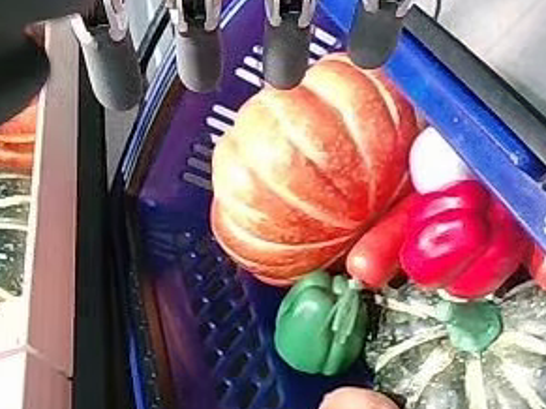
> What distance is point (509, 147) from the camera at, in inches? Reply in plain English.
Point (509, 147) sits 9.8 inches from the camera.
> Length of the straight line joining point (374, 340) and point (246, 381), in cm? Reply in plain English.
Measured point to point, point (374, 340) and point (246, 381) are 11.2 centimetres apart.
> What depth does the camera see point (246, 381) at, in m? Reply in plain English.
The estimated depth of point (246, 381) from the camera is 0.470 metres.
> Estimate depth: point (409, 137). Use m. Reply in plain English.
Point (409, 137) lies at roughly 0.480 metres from the camera.
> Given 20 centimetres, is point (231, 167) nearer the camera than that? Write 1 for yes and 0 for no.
0
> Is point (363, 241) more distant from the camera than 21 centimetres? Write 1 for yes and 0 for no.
1
